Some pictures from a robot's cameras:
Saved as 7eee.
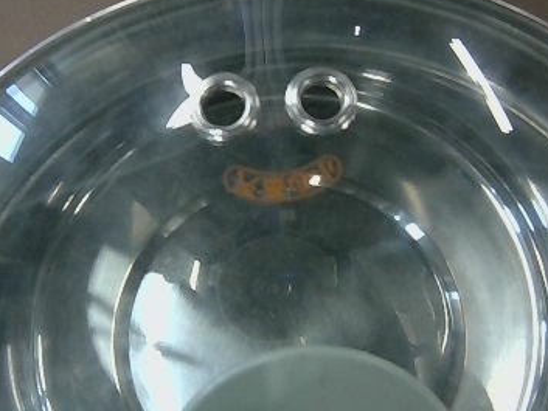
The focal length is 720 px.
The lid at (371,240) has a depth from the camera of 28.5 centimeters.
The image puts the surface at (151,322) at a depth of 27.8 centimeters.
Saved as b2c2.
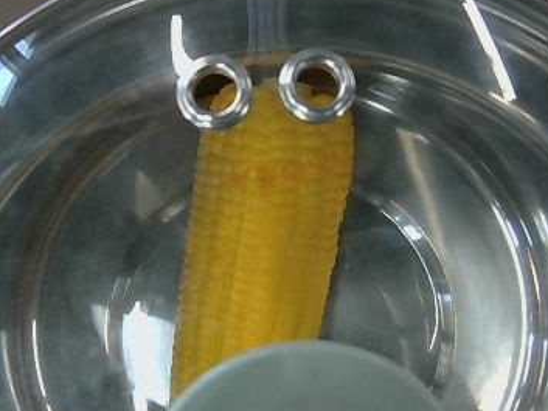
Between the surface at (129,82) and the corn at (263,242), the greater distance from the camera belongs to the corn at (263,242).
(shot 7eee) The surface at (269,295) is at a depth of 28.5 centimeters.
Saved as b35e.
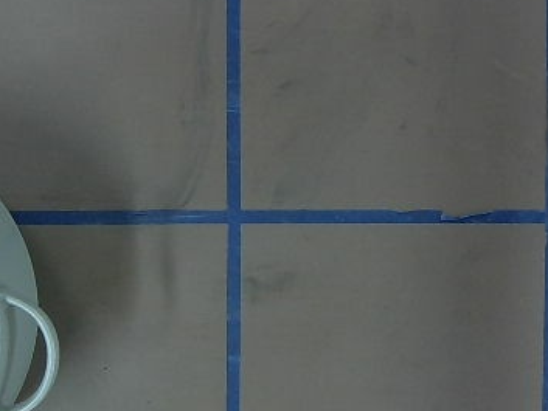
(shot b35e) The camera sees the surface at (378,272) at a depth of 53.1 centimeters.
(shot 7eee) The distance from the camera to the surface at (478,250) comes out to 27.2 centimeters.
